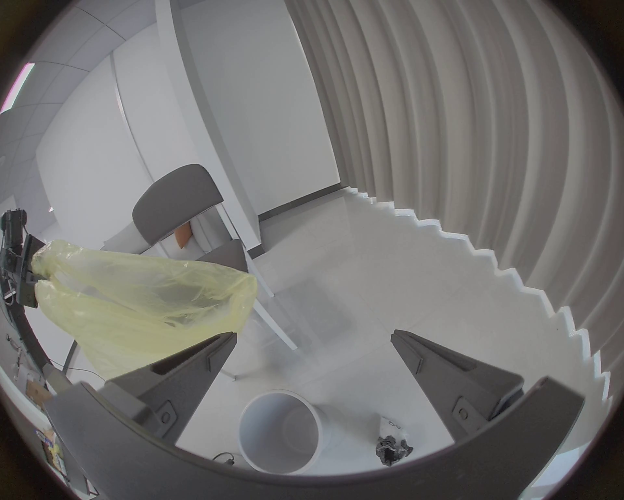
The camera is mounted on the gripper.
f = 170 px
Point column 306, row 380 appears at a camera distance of 56 cm.
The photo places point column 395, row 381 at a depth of 47 cm.
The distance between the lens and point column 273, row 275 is 116 cm.
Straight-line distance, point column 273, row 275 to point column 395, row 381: 93 cm.
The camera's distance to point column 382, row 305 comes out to 73 cm.
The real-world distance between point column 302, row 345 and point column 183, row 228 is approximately 112 cm.
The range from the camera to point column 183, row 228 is 104 cm.
